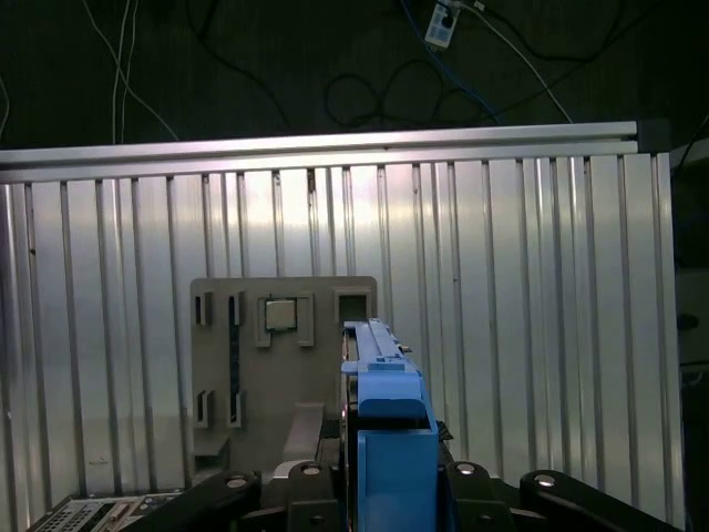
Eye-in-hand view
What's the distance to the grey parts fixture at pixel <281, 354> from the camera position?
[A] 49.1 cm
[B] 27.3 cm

[A] 49.1 cm

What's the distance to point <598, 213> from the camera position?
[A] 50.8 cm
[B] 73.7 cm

[A] 50.8 cm

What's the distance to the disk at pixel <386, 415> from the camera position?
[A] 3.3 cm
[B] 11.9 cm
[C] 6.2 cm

[B] 11.9 cm

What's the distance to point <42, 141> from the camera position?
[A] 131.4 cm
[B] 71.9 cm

[A] 131.4 cm

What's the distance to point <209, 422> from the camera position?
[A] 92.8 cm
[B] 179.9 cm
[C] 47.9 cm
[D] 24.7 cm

[C] 47.9 cm

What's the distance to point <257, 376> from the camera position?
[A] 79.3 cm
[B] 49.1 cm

[B] 49.1 cm

